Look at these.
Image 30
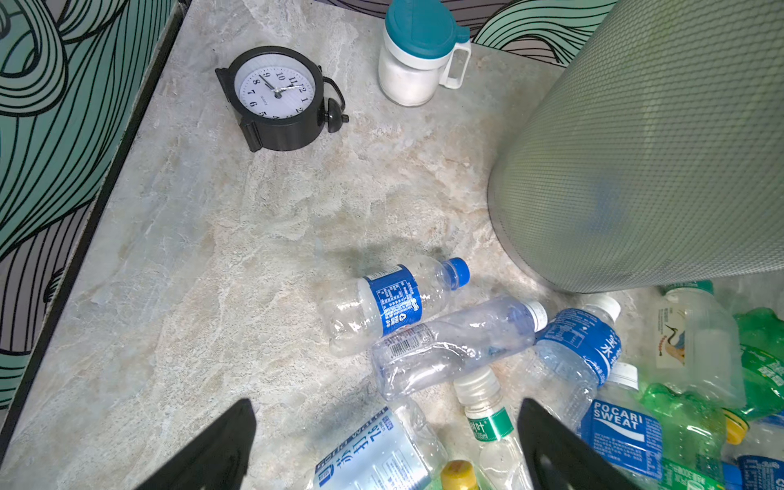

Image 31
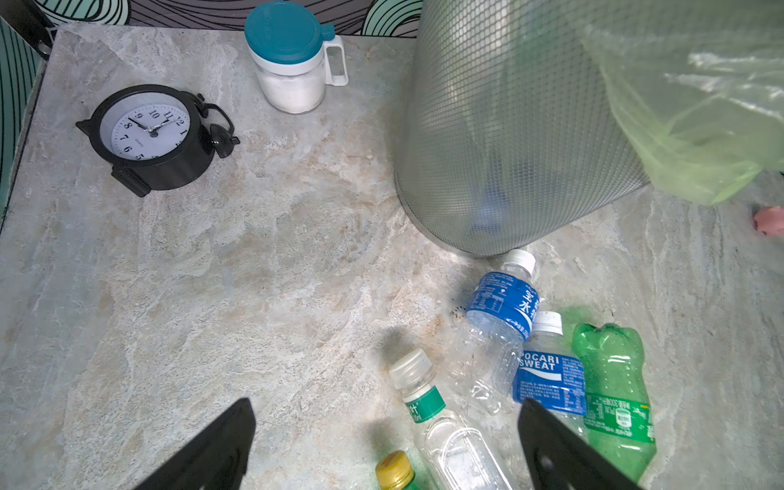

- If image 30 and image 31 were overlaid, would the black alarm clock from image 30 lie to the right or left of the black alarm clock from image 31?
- Right
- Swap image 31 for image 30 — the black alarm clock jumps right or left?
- Right
